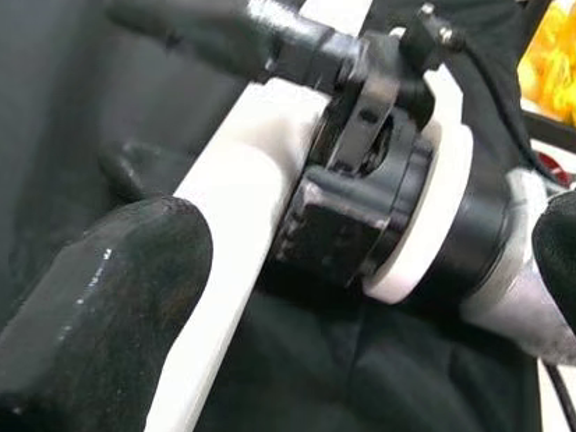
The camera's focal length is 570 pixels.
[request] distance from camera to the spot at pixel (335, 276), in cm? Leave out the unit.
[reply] 19
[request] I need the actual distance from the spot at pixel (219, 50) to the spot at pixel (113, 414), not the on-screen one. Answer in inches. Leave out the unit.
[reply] 5
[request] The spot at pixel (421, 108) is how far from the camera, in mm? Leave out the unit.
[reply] 196
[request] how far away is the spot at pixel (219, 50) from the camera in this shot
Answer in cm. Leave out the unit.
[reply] 16
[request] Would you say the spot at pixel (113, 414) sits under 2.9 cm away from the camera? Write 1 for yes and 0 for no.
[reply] 0
